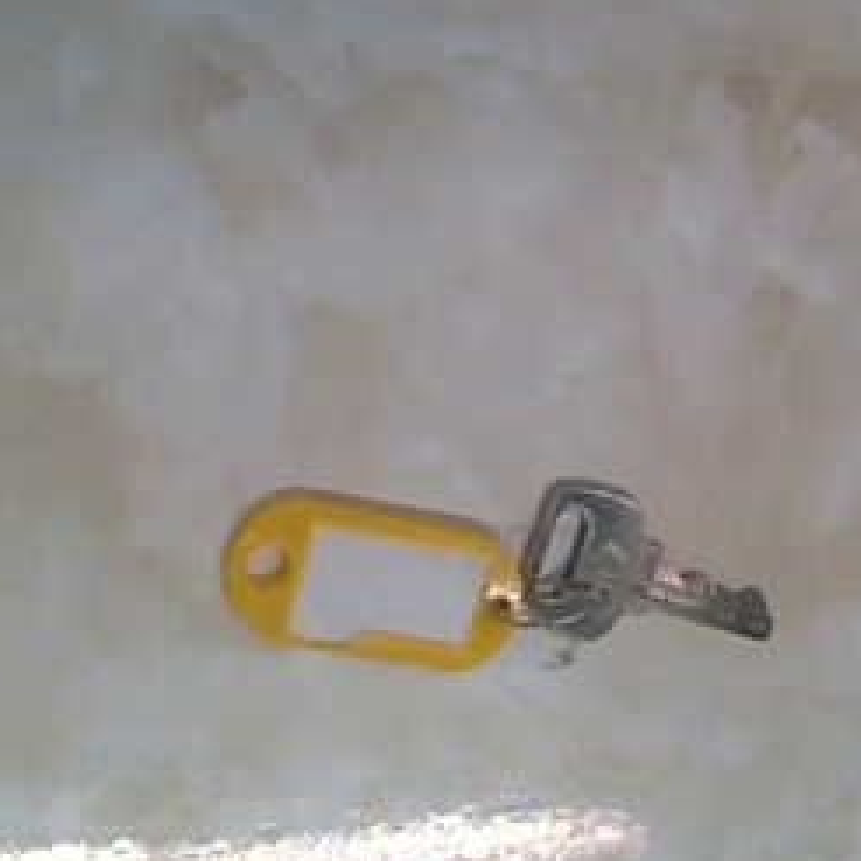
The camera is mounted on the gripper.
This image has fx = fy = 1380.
- Planning a pinch grasp on the yellow tag seen at (x=334, y=572): how wide is it? Use centimeters.
= 2.3
- Depth reading at the key seen at (x=596, y=568)? Use centimeters.
= 23.0
- What distance is the yellow tag seen at (x=334, y=572) from the camera at? Use centimeters.
= 20.9
